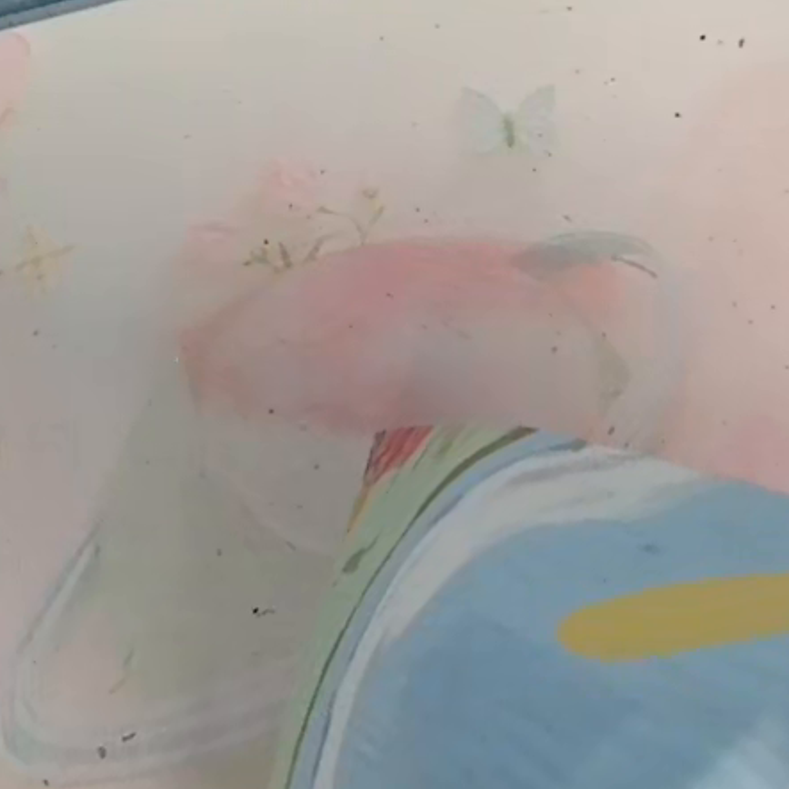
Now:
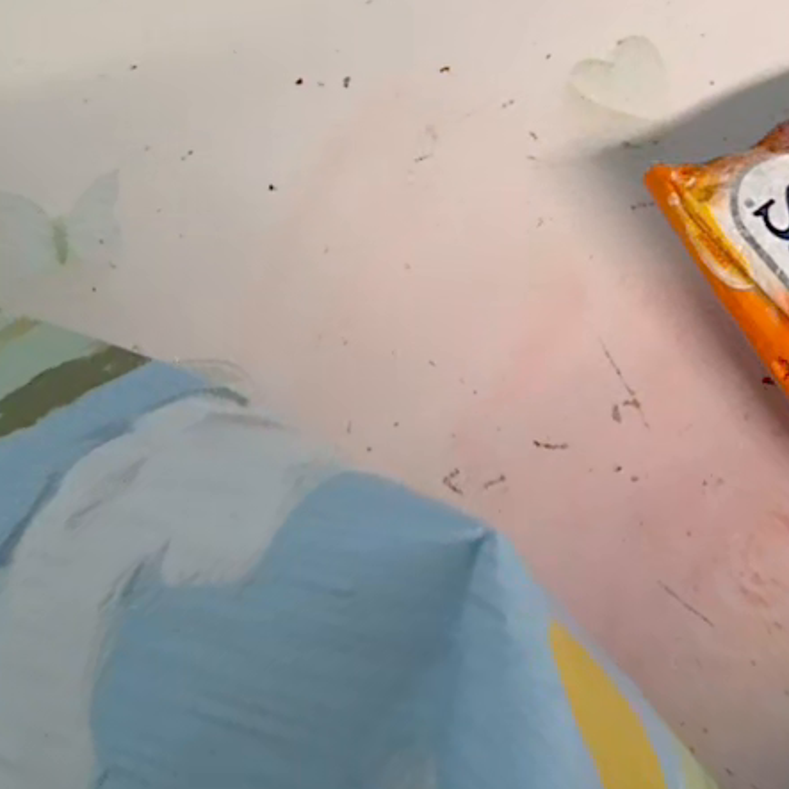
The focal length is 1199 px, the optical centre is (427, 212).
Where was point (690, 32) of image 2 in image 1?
out of view
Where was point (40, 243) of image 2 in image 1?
[493, 129]
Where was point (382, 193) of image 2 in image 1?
[768, 133]
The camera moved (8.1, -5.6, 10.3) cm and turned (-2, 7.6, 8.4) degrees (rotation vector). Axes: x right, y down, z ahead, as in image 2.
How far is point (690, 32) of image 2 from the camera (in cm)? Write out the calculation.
Same point in image 1: out of view, so can't triangulate
Depth ≈ 42.8 cm
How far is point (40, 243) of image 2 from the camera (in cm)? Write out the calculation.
Same point in image 1: (493, 129)
Lens distortion: small
Corrected for the turn = (493, 129) rotated by (2, -7.6, -8.4) degrees = (318, 90)
Disparity in x = 318 - 40 = 278 px
Pixels from centre = 318 - 427 = -109 px
Depth = (focal length · move right - pixels from centre · move ahead) / disparity = (1199 · 8.1 - (-109) · 10.3) / 278 = (9711.9 - (-1122.7)) / 278 = 10834.6 / 278 = 39.0 cm
